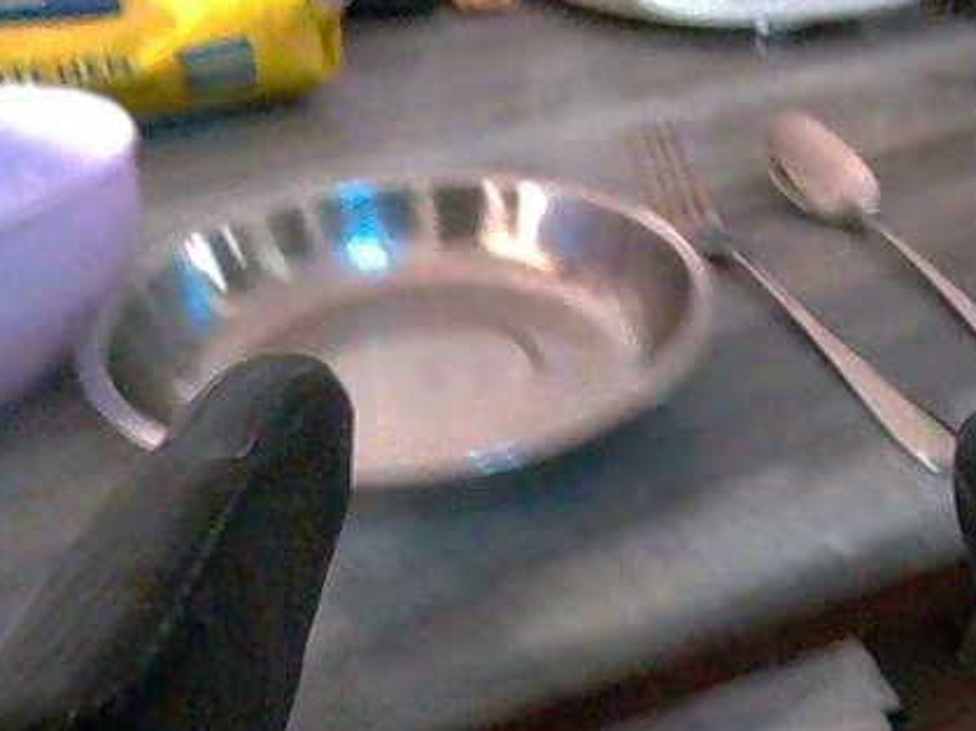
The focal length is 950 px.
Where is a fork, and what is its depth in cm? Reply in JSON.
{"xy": [679, 194], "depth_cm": 36.3}
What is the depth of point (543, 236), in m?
0.305
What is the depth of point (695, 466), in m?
0.234
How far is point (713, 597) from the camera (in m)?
0.210
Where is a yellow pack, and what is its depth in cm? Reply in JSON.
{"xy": [196, 38], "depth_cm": 43.7}
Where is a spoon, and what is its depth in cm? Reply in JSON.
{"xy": [823, 175], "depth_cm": 35.4}
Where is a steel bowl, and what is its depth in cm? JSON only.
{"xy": [497, 315], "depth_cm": 28.1}
